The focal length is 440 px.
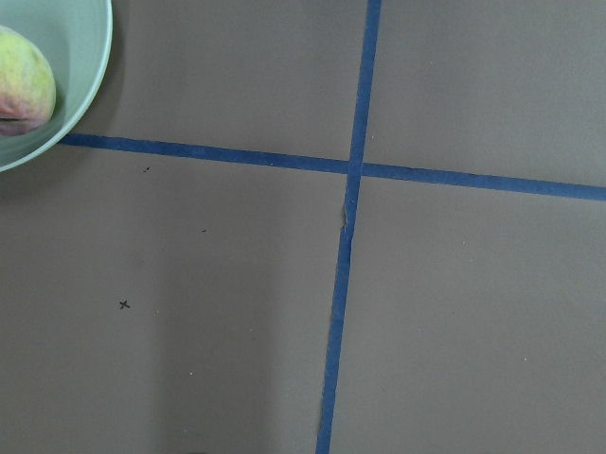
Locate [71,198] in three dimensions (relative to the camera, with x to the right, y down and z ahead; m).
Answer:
(-0.186, -0.022, 0.351)

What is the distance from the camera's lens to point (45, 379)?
0.353 m

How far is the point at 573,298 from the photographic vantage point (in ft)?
1.118

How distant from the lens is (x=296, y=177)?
346 millimetres

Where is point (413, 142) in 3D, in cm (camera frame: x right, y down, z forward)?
(8.6, -6.5, 34.2)

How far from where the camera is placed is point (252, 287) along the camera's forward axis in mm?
348

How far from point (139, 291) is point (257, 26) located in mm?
231

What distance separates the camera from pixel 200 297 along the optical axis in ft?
1.145

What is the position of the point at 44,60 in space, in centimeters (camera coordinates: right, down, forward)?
(-19.0, -12.2, 31.9)

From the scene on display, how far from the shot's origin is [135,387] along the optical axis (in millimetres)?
352

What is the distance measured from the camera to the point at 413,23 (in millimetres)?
341

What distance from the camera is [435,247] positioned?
343mm

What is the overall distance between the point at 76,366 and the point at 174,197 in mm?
159

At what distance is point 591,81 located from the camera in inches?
13.33

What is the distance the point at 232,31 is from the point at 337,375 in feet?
0.935

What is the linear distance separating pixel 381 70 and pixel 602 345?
10.92 inches

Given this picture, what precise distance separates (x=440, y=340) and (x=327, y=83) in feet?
0.728

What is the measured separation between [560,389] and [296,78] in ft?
1.052

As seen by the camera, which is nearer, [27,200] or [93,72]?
[93,72]

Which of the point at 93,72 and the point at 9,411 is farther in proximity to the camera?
the point at 9,411
